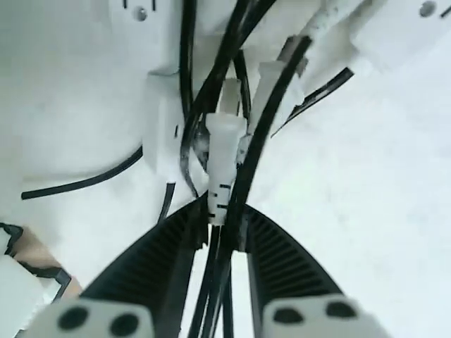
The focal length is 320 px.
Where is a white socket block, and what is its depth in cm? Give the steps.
Position in the image: (226, 128)
Edges: (226, 114), (226, 213)
Size in the image = 213 - 114 = 99 px
Physical size ≈ 3.9 cm
Distance = focal length * physical size / size in the image = 320 * 3.9 / 99 = 12.6 cm
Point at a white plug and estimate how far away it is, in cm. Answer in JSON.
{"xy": [141, 19], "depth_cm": 13.1}
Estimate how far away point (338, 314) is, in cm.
7.4
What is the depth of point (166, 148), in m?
0.15
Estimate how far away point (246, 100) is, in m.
0.16
